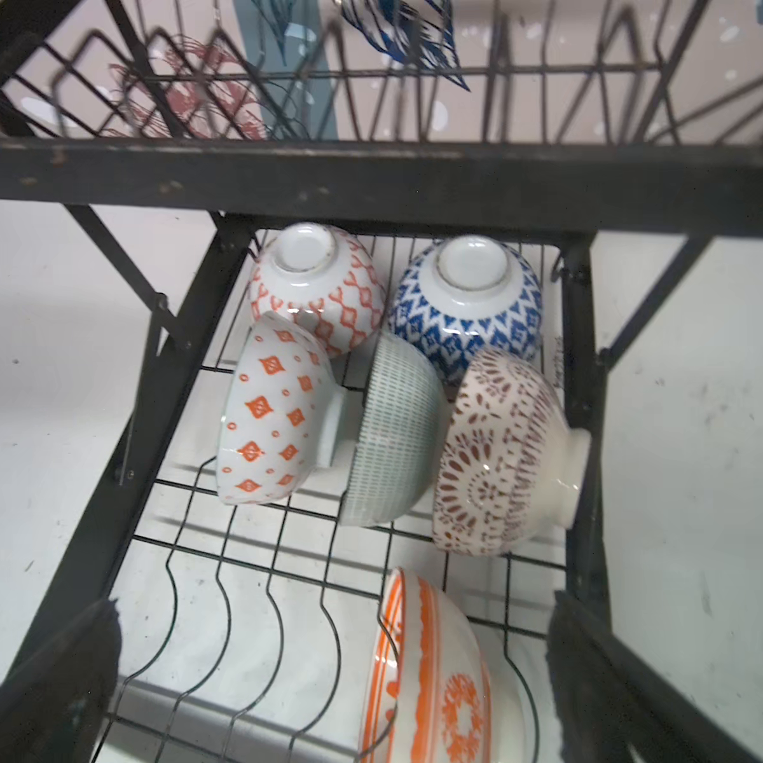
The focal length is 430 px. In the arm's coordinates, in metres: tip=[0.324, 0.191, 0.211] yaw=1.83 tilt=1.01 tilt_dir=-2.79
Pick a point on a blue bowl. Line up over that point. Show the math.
Blue bowl: pixel (467, 303)
Going straight down, the gripper lands at: (379, 641)
Error right in the picture ≈ 0.068 m
Error up in the picture ≈ 0.173 m
Picture right, in the arm's axes = (cos(yaw), sin(yaw)) = (cos(1.83), sin(1.83)) = (-0.256, 0.967)
Picture up, in the arm's axes = (-sin(yaw), cos(yaw)) = (-0.967, -0.256)
Move = error right × picture right + error up × picture up = 0.068 × (-0.256, 0.967) + 0.173 × (-0.967, -0.256) = (-0.185, 0.021) m
Goal = tip + move = (0.324, 0.191) + (-0.185, 0.021) = (0.139, 0.212) m
Distance to move = √((-0.185)² + 0.021²) = 0.186 m
Lined up to begin with (within 0.02 m)? 0.186 ≥ 0.02, so no
